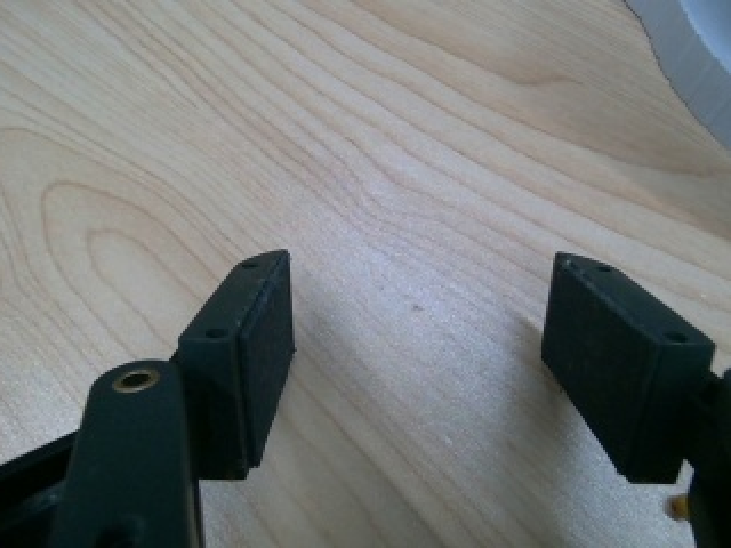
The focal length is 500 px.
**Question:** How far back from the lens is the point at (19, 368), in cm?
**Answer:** ~10.7 cm

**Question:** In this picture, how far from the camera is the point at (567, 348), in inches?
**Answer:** ~3.3 in

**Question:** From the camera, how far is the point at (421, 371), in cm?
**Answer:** ~10.4 cm

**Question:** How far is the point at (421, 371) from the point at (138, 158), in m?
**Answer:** ~0.094 m

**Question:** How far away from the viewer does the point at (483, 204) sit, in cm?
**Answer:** ~12.5 cm

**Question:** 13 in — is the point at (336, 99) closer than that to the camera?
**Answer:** yes

